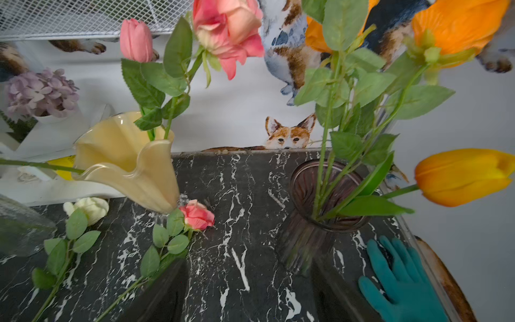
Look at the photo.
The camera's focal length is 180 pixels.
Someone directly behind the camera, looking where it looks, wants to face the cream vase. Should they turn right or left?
Left.
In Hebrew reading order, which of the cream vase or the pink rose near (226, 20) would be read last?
The cream vase.
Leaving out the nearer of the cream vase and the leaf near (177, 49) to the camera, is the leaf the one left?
No.
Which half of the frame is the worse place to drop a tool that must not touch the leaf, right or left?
Left.
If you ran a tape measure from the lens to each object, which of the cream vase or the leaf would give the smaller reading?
The leaf.
